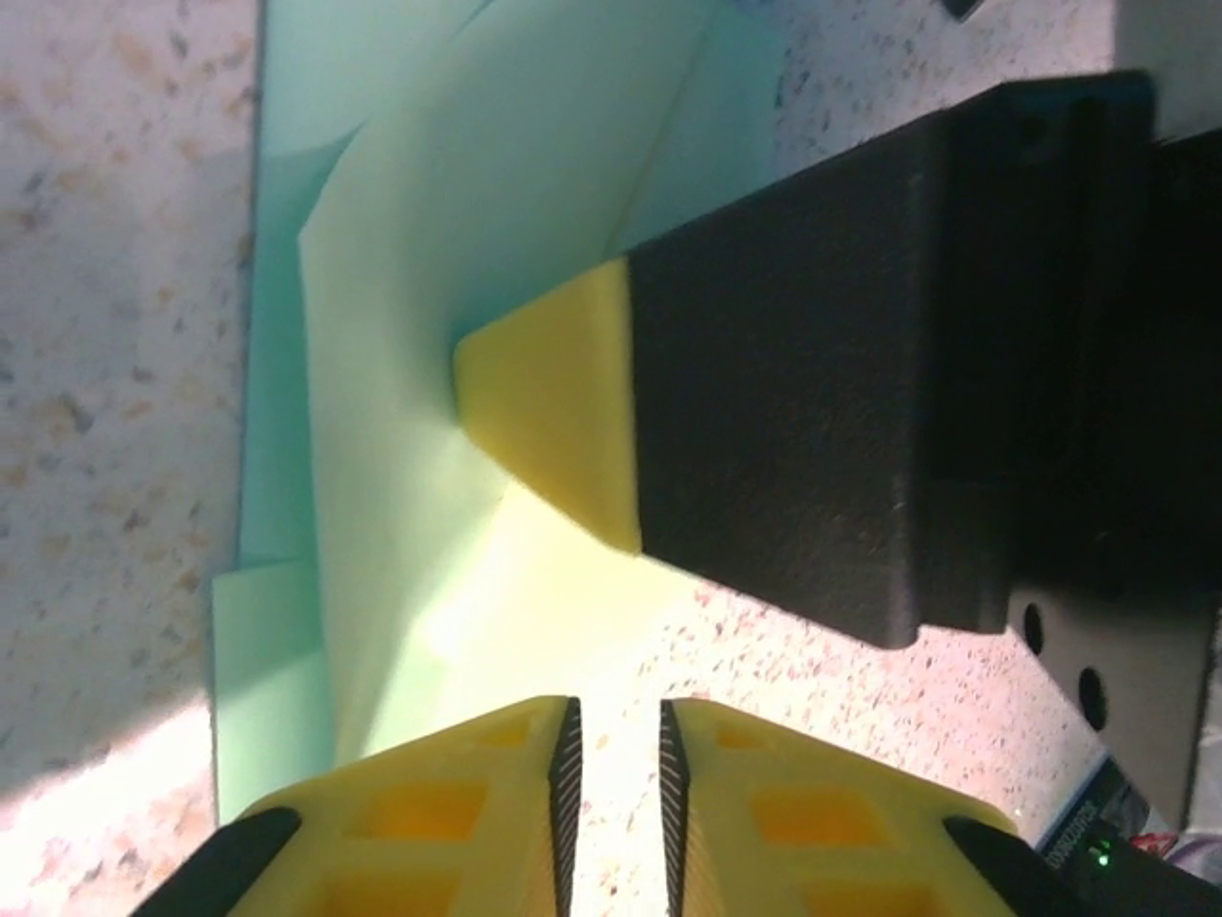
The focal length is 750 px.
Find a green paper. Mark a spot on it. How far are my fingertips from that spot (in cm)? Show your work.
Where the fingertips would meet: pixel (621, 730), depth: about 9.3 cm
Green paper: pixel (273, 692), depth: about 10.6 cm
Ahead = object depth - fingertip depth = 10.6 - 9.3 = 1.3 cm
Right of the fingertips: about -5.0 cm
Down from the fingertips: about -0.1 cm
Straight-line distance = sqrt(ahead^2 + right^2 + down^2) = sqrt(1.3^2 + (-5.0)^2 + (-0.1)^2) = 5.2 cm
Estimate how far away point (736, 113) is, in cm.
14.1
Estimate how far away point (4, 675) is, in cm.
8.6
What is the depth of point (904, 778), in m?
0.069
